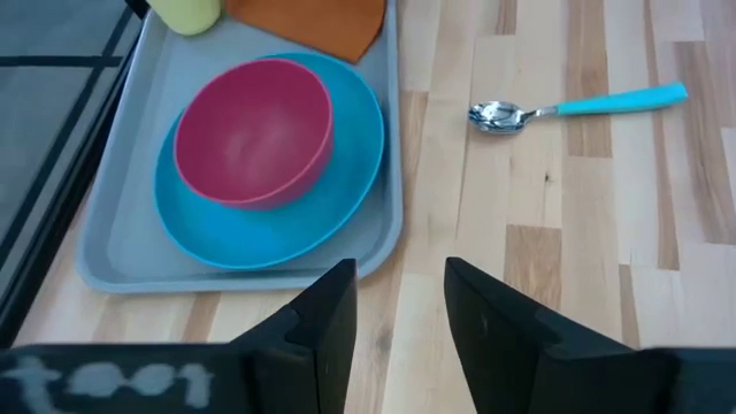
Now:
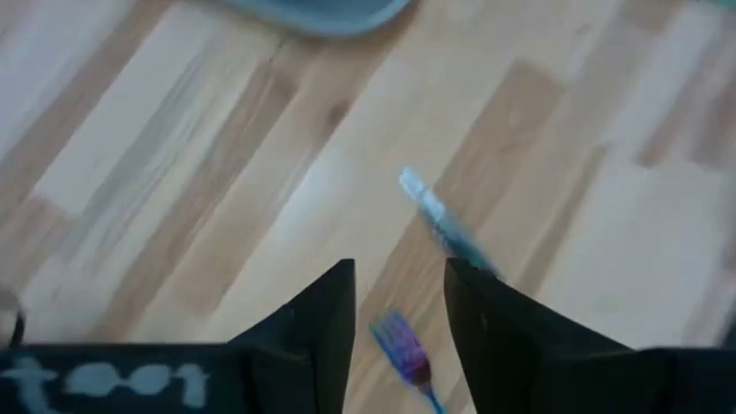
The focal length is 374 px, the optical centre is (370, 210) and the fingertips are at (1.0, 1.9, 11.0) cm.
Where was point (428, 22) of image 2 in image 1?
[422, 233]
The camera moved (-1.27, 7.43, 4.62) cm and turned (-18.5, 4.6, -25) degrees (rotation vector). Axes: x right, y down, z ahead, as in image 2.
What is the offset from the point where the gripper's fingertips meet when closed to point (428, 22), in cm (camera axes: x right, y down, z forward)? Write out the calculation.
Match in image 1: (422, 233)
Lens distortion: small
Without the rotation = (422, 233) rotated by (18.5, -4.6, 25) degrees = (405, 128)
Disparity in y = 128 − 22 = 106 px
Pixels from centre = 128 − 210 = -82 px
Depth = (focal length × move down − pixels from centre × move ahead) ÷ disparity = (374 × 7.43 − (-82) × 4.62) ÷ 106 = (2778.82 − (-378.84)) ÷ 106 = 3157.66 ÷ 106 = 29.8 cm
Right of the camera ≈ 4.7 cm
Down from the camera ≈ -15.2 cm
From the fingertips = (right, down, depth) − fingertips = (4.7, -15.2, 29.8) − (1.0, 1.9, 11.0) = (3.7, -17.1, 18.8) cm
Is that point where the fingertips would close? no
